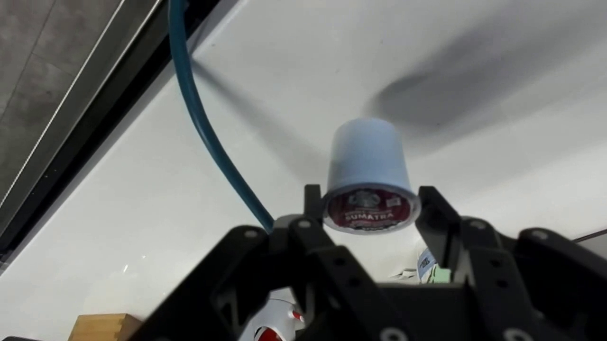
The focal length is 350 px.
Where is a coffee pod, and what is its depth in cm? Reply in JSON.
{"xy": [369, 156], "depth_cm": 16.4}
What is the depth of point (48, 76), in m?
1.323
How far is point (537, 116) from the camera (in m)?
0.230
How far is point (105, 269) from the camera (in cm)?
44.6
